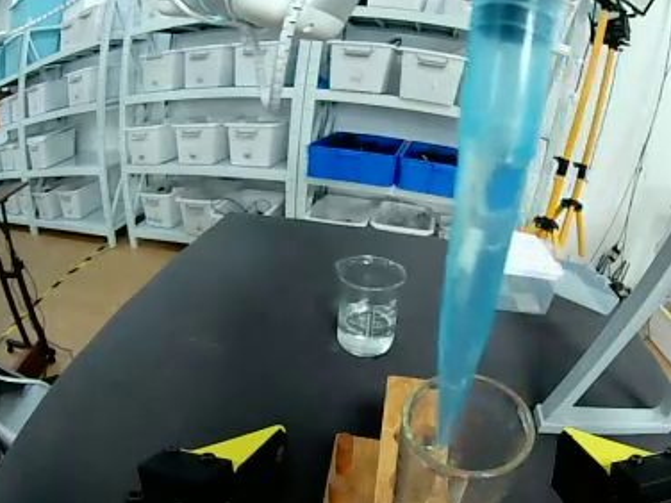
- At what distance from the camera does point (334, 368) appear?
[A] 0.5 ft
[B] 1.1 ft
- B
- What depth would a depth sensor at the camera report for point (354, 220)?
[A] 6.6 ft
[B] 3.8 ft
[C] 11.3 ft
- A
- farther from camera: point (231, 84) or point (397, 411)?
[A] point (231, 84)
[B] point (397, 411)
- A
- What's the distance to point (427, 218) from the camera position?
[A] 0.7 ft
[B] 6.8 ft
[C] 3.2 ft
[D] 1.6 ft
- B
- How far apart, point to point, are point (334, 368) and point (231, 84)?
[A] 6.3 ft
[B] 4.1 ft
- A
- Report the depth value at point (216, 111).
[A] 7.4 ft
[B] 4.9 ft
[C] 16.3 ft
[D] 11.0 ft
- A
- How far away does point (229, 31) sit from the point where this was shot?
[A] 6.7 ft
[B] 3.5 ft
[C] 12.6 ft
- A
